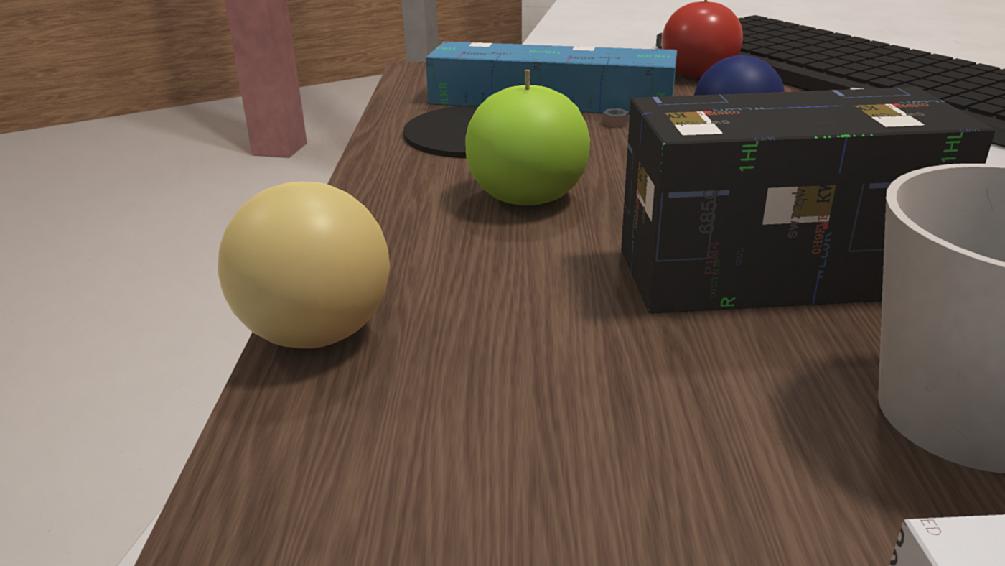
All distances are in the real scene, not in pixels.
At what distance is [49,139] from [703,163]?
2.536 m

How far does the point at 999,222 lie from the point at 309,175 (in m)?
1.963

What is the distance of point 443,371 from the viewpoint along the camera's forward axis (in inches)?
12.52

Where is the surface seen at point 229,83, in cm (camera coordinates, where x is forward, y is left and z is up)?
(270.6, 91.0, 66.4)

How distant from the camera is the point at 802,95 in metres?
0.364

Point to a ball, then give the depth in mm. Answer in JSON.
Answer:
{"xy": [303, 264], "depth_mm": 293}

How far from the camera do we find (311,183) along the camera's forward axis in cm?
31.6

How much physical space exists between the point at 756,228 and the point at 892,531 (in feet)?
0.439

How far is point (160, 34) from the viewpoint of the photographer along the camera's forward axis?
254.1 centimetres

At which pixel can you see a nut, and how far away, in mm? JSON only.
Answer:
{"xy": [615, 118], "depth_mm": 562}

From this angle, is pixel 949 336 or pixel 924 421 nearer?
pixel 949 336

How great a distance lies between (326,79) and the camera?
2862 millimetres

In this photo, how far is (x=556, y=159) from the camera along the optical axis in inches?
16.46

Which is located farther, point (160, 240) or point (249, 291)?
point (160, 240)

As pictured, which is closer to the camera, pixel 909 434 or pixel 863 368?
pixel 909 434

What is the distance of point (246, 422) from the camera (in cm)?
29.3

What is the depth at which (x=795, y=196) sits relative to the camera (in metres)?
0.329

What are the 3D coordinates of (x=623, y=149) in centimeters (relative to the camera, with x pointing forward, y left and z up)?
(52.8, -7.9, 8.7)

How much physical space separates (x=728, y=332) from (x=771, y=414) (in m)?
0.054
